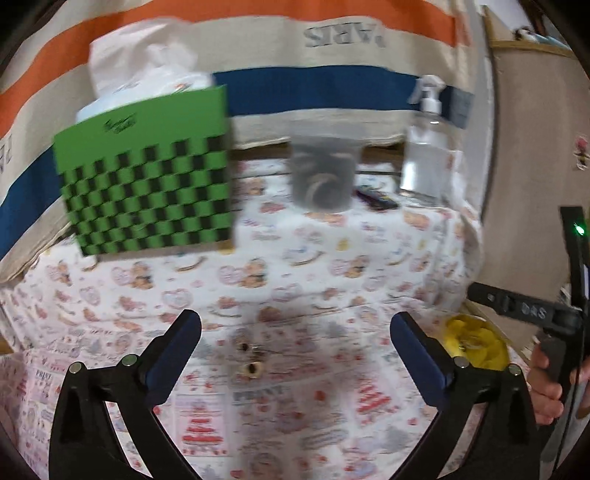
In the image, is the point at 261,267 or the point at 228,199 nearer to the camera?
the point at 228,199

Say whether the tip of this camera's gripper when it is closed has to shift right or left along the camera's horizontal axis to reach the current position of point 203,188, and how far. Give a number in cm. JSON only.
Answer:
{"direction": "left", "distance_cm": 7.2}

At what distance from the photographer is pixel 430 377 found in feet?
0.20

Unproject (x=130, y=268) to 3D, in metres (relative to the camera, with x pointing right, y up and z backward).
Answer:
(-0.179, -0.025, -0.202)

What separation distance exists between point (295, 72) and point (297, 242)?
22.5 cm

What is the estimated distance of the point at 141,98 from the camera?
13.6 centimetres

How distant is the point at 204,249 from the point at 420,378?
8.30 inches

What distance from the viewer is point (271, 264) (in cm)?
24.7

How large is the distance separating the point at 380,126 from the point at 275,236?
0.699 feet

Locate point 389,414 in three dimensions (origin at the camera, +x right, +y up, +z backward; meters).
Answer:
(0.097, -0.169, -0.167)

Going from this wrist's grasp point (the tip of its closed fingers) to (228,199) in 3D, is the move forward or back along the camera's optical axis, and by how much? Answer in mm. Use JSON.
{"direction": "forward", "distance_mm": 50}

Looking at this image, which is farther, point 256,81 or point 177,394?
point 256,81

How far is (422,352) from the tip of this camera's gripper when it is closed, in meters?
0.08

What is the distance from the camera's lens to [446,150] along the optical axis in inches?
10.48

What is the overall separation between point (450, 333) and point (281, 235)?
0.809 feet

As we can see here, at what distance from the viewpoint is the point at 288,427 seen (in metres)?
0.16

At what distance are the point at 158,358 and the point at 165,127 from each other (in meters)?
0.15

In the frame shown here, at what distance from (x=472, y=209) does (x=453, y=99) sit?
196 mm

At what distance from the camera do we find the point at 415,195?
1.035 feet

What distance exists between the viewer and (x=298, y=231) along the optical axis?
0.24 meters

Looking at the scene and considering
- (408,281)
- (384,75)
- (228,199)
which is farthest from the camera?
(408,281)

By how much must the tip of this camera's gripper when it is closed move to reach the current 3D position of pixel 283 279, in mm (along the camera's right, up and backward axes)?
(-11, -4, -130)

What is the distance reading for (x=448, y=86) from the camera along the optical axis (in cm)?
20.9

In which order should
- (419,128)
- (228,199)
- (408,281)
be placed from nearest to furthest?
(228,199) < (419,128) < (408,281)

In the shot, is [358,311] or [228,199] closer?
[228,199]

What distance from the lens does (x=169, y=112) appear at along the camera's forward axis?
128 mm

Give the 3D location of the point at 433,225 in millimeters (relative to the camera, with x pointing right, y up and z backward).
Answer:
(199, 30, -278)
